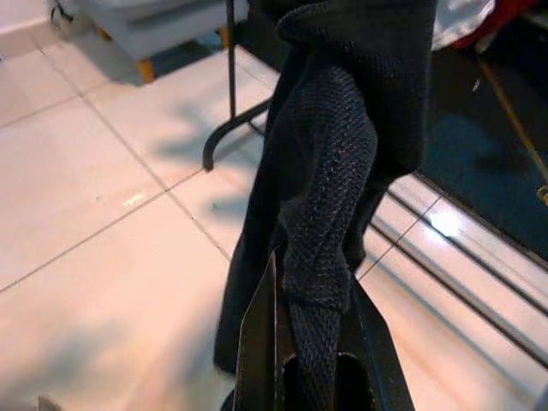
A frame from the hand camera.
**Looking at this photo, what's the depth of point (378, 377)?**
~6.1 cm

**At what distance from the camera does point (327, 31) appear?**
~7.5 cm

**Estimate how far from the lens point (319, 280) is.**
~6.5 cm

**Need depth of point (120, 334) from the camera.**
~73.7 cm

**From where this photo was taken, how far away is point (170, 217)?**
~90.3 cm

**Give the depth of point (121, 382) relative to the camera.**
~68.7 cm

